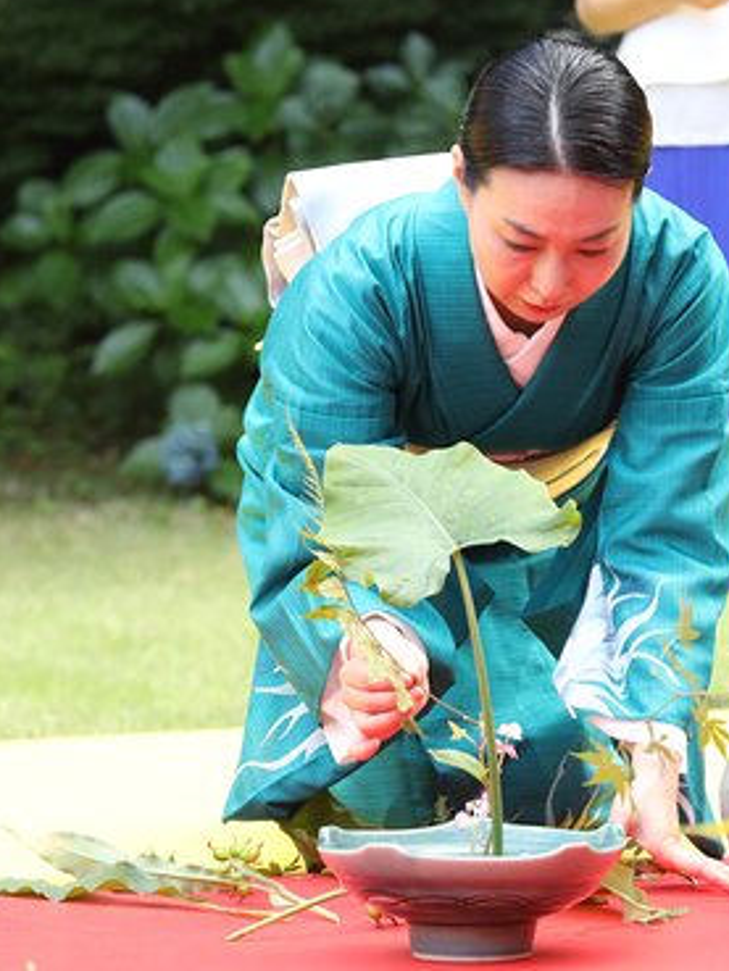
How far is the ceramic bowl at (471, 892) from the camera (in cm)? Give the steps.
Opposite edges: (317, 849), (623, 849)
Real size: about 25.3 cm
Apparent size = 623 - 317 = 306 px
Focal length: about 4960 px
Depth = focal length * real size / apparent size = 4960 * 25.3 / 306 = 410.1 cm
